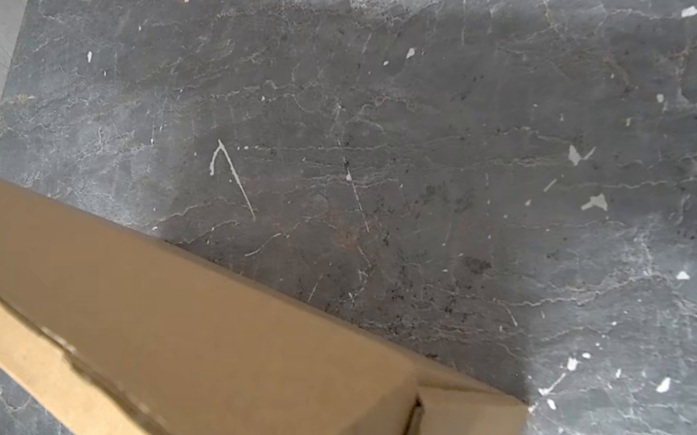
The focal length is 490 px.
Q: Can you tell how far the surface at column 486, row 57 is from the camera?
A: Approximately 27.4 centimetres
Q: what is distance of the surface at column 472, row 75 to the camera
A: Approximately 27.7 centimetres
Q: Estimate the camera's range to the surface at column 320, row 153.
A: Approximately 32.0 centimetres
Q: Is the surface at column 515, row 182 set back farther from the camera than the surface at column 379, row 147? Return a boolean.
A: False
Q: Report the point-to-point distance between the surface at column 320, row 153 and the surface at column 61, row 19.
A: Approximately 36.0 centimetres
